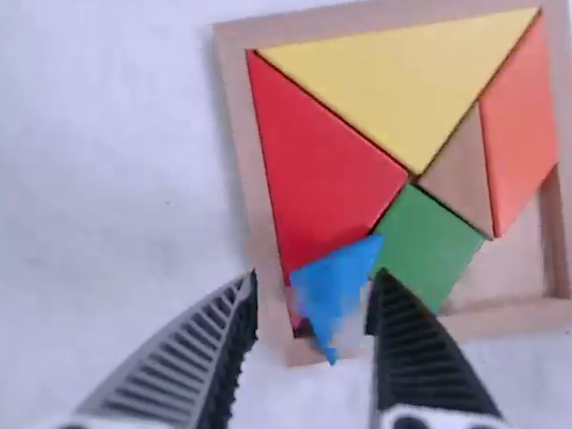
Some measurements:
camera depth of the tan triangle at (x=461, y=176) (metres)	0.15
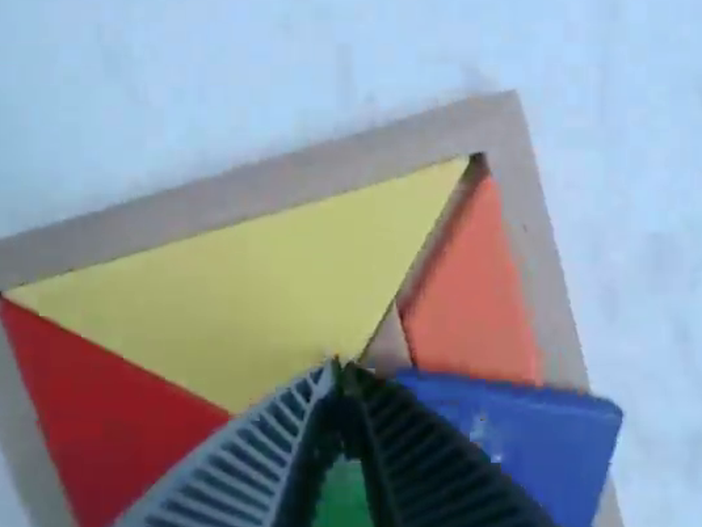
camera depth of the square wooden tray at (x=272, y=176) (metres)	0.12
